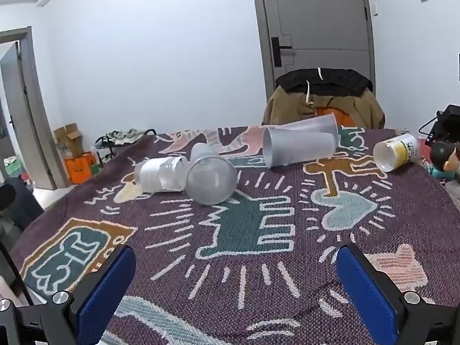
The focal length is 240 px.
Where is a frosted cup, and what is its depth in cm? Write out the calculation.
Location: (212, 177)
Endpoints: (206, 204), (216, 152)
Apparent size = √((216 − 206)² + (204 − 152)²) = 53 px
Physical size ≈ 8.8 cm
Depth = focal length × physical size ÷ apparent size = 240 × 8.8 ÷ 53 = 39.8 cm
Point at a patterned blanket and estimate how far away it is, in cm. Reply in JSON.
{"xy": [236, 288], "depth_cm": 24.6}
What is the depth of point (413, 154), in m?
0.40
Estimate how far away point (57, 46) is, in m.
1.79
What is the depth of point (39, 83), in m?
1.93
